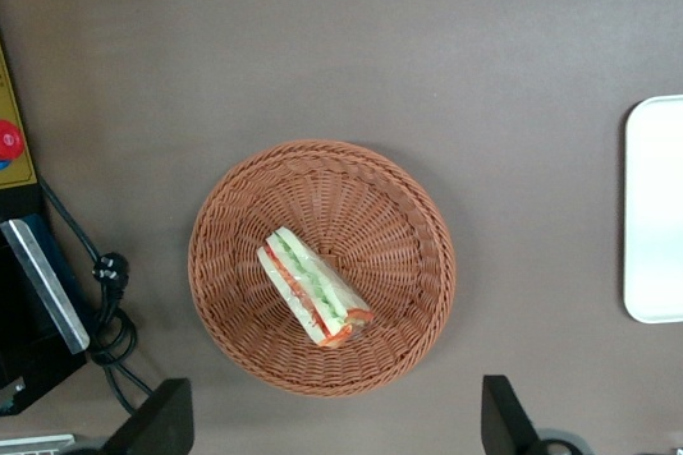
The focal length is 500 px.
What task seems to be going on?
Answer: Picking or placing food
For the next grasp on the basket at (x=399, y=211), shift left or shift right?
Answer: right
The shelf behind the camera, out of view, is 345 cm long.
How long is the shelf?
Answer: The shelf is 345 cm long.
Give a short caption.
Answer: Sandwich in a round woven basket
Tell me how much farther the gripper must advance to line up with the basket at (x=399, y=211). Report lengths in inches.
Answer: 16.0
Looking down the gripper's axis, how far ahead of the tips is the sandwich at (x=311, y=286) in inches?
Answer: 13.2
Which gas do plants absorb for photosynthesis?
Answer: Carbon dioxide
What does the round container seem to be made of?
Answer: It seems to be made of woven wicker or a similar material.
